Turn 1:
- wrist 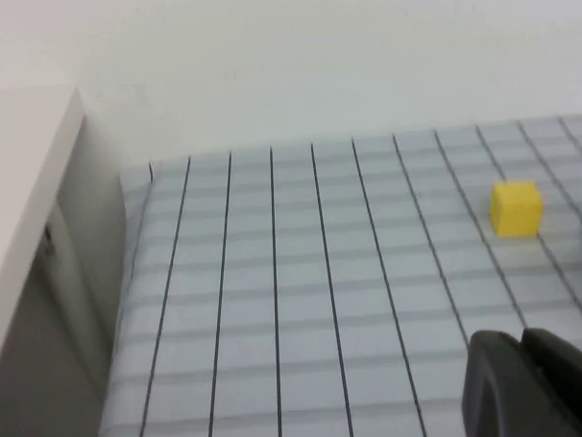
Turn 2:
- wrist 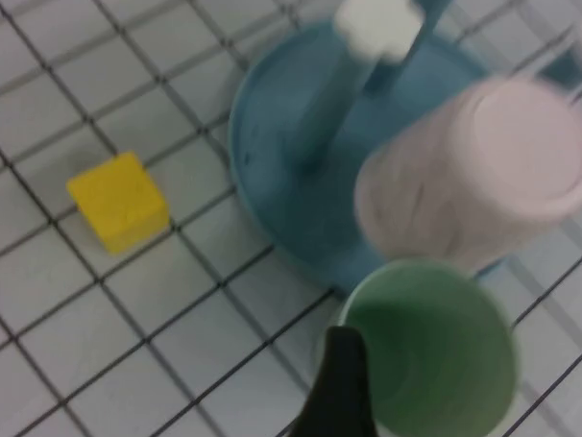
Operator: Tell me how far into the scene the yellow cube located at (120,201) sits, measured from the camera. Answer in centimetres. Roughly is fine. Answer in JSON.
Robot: {"estimate_cm": 31}
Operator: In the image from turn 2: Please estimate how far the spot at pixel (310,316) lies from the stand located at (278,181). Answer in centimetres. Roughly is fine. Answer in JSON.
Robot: {"estimate_cm": 9}
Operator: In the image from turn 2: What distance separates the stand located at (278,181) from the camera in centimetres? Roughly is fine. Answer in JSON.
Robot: {"estimate_cm": 37}
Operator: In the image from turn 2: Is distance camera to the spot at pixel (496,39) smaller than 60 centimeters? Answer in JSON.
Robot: {"estimate": true}
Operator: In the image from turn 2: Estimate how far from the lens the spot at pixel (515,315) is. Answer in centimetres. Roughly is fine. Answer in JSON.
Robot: {"estimate_cm": 38}
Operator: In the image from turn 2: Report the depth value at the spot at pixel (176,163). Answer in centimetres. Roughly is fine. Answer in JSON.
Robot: {"estimate_cm": 37}
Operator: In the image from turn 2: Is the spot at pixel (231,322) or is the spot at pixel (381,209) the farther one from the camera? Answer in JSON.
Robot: {"estimate": "spot at pixel (231,322)"}
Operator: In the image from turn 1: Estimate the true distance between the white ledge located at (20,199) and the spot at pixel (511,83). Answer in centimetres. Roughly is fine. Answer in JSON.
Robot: {"estimate_cm": 55}
